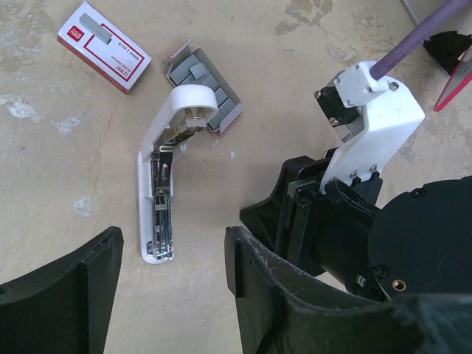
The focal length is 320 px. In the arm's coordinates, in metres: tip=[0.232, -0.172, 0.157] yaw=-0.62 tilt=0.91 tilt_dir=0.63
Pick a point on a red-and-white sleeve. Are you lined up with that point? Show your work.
Red-and-white sleeve: pixel (104, 46)
Where the gripper would land if lowered vertically: (123, 210)
Gap right in the image ≈ -0.021 m
Gap up in the image ≈ 0.136 m
Image right, in the arm's axes = (cos(yaw), sin(yaw)) = (cos(-0.62), sin(-0.62)) = (0.814, -0.581)
Image up, in the arm's axes = (-sin(yaw), cos(yaw)) = (0.581, 0.814)
Move = gap right × image right + gap up × image up = -0.021 × (0.814, -0.581) + 0.136 × (0.581, 0.814) = (0.062, 0.123) m
Target = tip + move = (0.232, -0.172) + (0.062, 0.123) = (0.294, -0.049) m
Distance to move = √(0.062² + 0.123²) = 0.138 m
Lined up (within 0.02 m)? 0.138 ≥ 0.02, so no
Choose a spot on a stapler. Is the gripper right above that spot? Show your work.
Stapler: pixel (155, 199)
Where the gripper would land if lowered vertically: (123, 210)
Gap right in the image ≈ 0.022 m
Gap up in the image ≈ 0.011 m
Image right, in the arm's axes = (cos(yaw), sin(yaw)) = (cos(-0.62), sin(-0.62)) = (0.814, -0.581)
Image up, in the arm's axes = (-sin(yaw), cos(yaw)) = (0.581, 0.814)
Move = gap right × image right + gap up × image up = 0.022 × (0.814, -0.581) + 0.011 × (0.581, 0.814) = (0.024, -0.004) m
Target = tip + move = (0.232, -0.172) + (0.024, -0.004) = (0.256, -0.176) m
Distance to move = √(0.024² + (-0.004)²) = 0.024 m
Lined up (within 0.02 m)? 0.024 ≥ 0.02, so no
